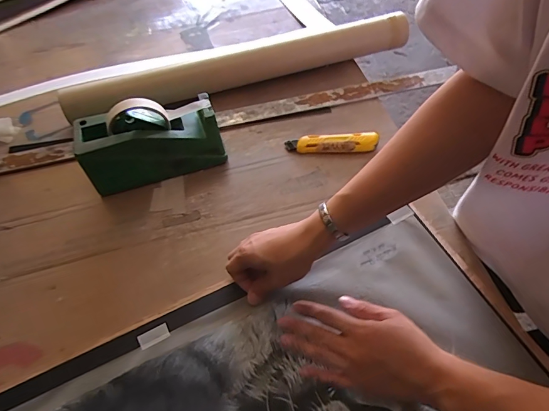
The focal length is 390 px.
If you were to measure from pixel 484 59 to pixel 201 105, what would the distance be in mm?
370

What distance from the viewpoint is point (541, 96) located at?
0.285 m

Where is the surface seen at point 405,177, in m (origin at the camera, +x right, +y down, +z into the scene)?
(0.135, -0.029, 0.396)

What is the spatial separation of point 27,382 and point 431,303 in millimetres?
479

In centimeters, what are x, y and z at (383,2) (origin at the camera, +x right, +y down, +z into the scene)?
(67.9, -126.3, 239.3)

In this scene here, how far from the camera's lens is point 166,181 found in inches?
23.54

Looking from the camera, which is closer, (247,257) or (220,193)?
(247,257)

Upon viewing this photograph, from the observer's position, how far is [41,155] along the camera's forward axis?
0.635 meters

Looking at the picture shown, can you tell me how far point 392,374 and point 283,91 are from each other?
50.5 cm

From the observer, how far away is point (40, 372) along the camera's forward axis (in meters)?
0.446

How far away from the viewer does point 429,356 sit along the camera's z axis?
377mm

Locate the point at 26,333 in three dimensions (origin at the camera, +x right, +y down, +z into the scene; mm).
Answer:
(-312, 161, 485)

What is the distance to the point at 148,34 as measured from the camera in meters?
0.835

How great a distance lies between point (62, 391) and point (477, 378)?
431 millimetres

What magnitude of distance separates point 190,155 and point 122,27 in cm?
47.9

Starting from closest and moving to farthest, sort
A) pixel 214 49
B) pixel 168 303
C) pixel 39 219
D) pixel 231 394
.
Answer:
pixel 231 394, pixel 168 303, pixel 39 219, pixel 214 49

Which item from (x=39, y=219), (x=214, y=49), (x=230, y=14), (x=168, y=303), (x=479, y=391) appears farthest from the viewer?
(x=230, y=14)

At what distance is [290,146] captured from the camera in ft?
2.061

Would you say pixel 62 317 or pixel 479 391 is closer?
pixel 479 391

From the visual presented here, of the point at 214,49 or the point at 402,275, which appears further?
the point at 214,49

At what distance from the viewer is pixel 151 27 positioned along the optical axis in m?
0.848

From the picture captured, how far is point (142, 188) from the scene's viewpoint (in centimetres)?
59.2

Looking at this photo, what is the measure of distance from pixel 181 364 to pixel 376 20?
665mm
